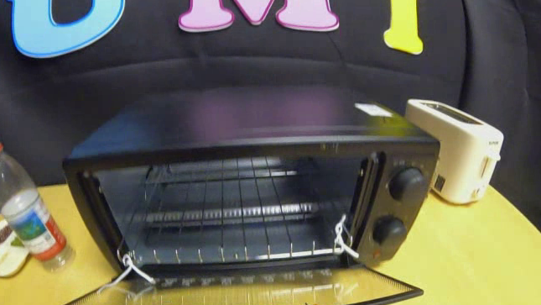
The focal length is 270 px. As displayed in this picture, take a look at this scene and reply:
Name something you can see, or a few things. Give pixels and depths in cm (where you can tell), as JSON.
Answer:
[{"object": "wooden table", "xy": [475, 281]}, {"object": "white toaster", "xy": [458, 147], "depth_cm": 42.2}, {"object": "toaster oven door", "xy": [241, 292], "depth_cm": 26.9}, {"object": "clear water bottle", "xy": [24, 210]}]

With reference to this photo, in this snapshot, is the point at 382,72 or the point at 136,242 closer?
the point at 136,242

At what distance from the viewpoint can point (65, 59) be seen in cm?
46.0

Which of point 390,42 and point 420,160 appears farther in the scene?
point 390,42

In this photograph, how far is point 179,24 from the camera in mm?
516

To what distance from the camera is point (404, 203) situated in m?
0.25

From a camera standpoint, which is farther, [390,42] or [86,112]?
[390,42]

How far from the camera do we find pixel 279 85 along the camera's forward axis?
638 mm

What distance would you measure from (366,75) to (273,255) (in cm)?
60.8

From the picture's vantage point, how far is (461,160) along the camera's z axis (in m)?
0.42

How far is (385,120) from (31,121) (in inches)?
28.67

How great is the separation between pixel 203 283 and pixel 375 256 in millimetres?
213

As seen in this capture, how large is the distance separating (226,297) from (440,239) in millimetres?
334

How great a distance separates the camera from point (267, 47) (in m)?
0.59

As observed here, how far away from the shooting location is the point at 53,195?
18.51 inches

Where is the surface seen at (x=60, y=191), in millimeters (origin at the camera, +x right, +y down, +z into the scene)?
(-472, 78, 486)

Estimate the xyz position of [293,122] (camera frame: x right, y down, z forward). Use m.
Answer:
(0.022, -0.033, 0.255)

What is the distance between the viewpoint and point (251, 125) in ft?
0.80
